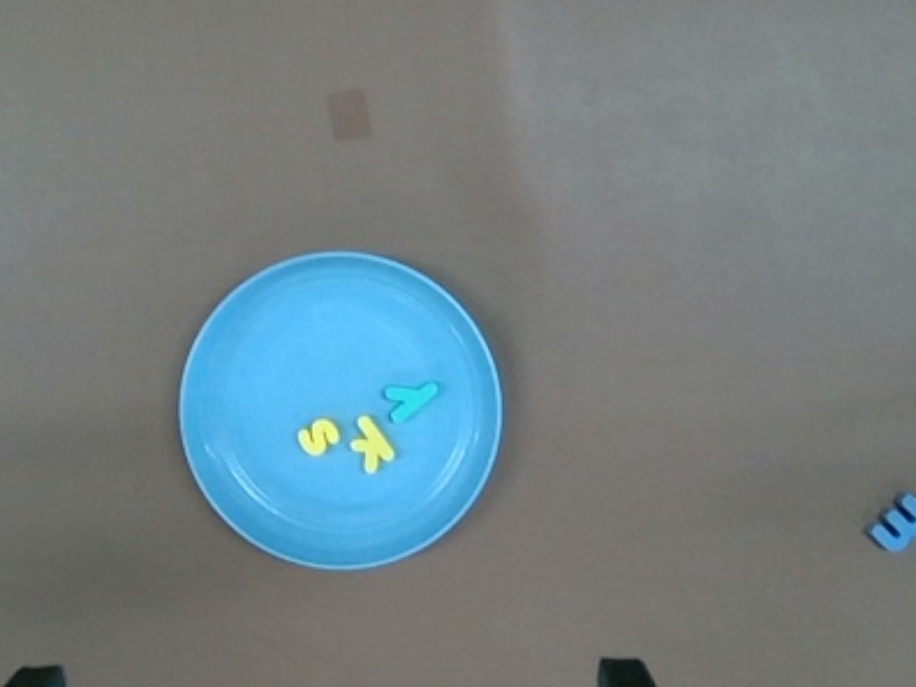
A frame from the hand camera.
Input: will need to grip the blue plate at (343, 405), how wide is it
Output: 197mm.
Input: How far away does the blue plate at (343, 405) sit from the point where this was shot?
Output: 568mm.
